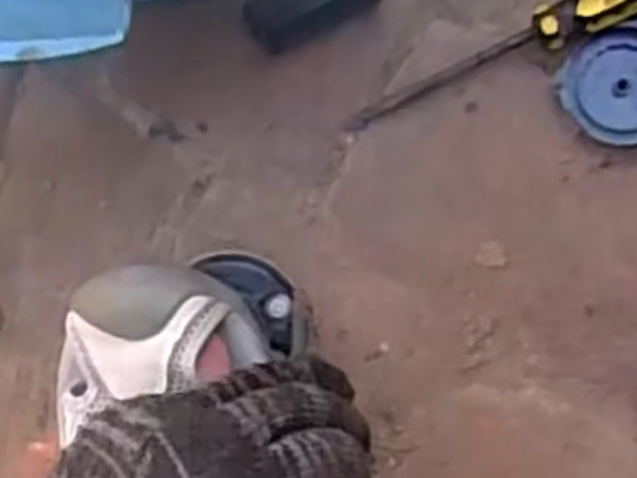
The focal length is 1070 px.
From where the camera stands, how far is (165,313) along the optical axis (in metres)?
0.422

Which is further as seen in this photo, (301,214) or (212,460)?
(301,214)

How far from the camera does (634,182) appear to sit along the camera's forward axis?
0.497 m

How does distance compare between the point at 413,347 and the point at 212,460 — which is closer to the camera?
the point at 212,460

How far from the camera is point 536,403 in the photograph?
49.3cm

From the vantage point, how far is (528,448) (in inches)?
19.34

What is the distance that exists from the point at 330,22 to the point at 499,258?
0.134 meters

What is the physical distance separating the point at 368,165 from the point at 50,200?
0.498 feet

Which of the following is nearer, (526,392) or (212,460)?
(212,460)

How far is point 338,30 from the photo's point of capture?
0.498 meters

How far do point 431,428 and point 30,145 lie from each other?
0.231 metres

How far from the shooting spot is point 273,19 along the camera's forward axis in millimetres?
496

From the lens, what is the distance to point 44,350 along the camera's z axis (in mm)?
507

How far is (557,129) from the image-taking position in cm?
49.4

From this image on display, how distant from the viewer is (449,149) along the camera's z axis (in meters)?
0.500

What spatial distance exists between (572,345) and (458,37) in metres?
0.151

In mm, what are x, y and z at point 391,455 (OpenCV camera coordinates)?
(34, 100, 494)

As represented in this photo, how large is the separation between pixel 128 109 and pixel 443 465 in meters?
0.222

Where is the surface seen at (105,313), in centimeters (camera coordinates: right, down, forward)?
(-8.7, 3.1, 43.4)

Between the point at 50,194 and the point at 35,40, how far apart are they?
5.46 inches

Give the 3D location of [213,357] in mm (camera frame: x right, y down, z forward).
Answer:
(-43, 48, 434)
